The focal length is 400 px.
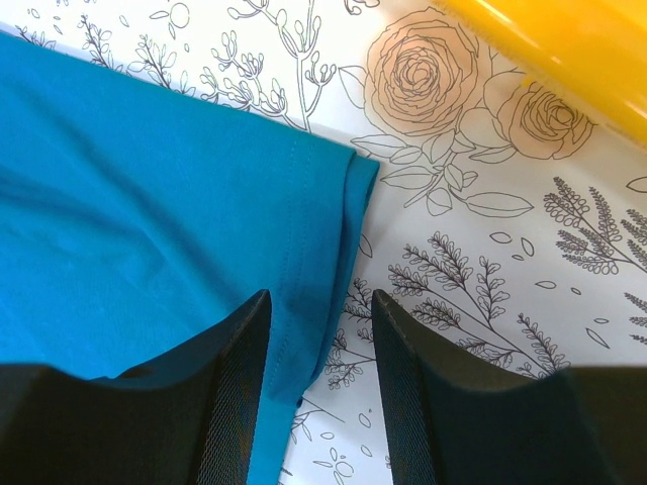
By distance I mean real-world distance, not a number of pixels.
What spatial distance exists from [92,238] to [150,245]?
2.8 cm

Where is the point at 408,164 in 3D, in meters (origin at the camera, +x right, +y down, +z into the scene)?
(0.029, -0.029, 0.137)

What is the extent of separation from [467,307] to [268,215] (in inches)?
3.21

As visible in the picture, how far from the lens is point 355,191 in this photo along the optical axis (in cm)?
13.5

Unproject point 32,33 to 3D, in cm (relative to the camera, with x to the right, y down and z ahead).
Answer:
(-13.2, -9.7, 17.8)

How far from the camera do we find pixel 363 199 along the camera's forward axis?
136mm

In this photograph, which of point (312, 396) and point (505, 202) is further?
point (312, 396)

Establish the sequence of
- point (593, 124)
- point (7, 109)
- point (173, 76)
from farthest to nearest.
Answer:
point (7, 109) > point (173, 76) > point (593, 124)

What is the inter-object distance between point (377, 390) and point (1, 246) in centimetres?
21.8

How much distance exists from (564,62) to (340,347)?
12.7 cm

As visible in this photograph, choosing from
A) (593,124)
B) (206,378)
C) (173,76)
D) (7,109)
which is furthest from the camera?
(7,109)

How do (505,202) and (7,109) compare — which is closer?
(505,202)

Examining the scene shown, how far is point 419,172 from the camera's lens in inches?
5.38

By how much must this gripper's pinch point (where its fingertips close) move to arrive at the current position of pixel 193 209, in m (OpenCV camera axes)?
(-0.053, -0.035, 0.018)

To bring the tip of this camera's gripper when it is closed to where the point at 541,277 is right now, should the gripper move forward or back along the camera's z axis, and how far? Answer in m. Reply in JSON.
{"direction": "back", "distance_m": 0.018}

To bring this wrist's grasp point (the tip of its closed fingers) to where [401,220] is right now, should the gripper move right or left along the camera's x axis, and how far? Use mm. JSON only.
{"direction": "right", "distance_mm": 29}

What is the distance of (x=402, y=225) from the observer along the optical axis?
143 millimetres

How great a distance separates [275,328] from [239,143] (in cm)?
7.5

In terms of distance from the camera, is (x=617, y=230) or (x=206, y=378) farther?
(x=617, y=230)

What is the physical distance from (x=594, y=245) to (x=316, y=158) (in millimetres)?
94

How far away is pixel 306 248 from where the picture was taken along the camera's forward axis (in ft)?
0.497

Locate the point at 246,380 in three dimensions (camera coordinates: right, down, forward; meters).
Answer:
(-0.020, 0.034, 0.102)

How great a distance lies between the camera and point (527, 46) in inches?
2.63

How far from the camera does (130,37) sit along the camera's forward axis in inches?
6.37

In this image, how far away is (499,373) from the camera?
0.074m

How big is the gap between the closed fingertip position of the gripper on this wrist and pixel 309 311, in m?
0.011

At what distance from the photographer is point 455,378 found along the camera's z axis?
6.8cm
